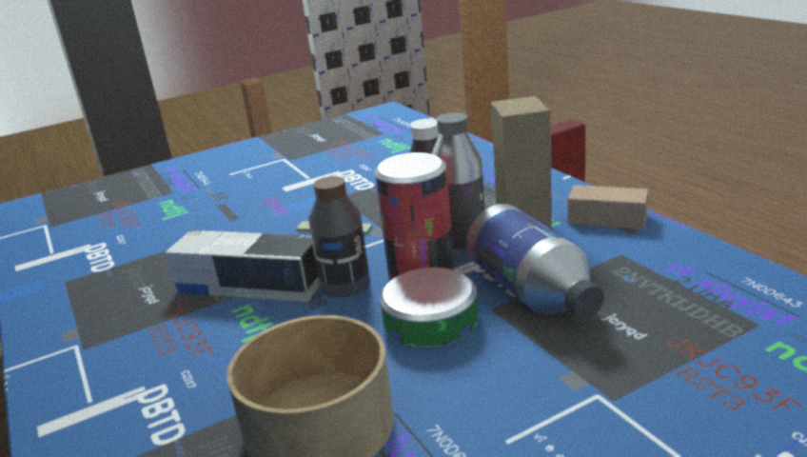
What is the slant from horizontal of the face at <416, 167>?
0 degrees.
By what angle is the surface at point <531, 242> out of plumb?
70 degrees.
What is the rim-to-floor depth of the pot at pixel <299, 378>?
2.1 inches.
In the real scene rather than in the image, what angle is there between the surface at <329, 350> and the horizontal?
90 degrees.
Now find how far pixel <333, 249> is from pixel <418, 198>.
3.8 inches.
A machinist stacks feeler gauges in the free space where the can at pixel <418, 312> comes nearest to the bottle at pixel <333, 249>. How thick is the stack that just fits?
1.9 inches.
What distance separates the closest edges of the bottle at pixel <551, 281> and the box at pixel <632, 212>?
3.3 inches.
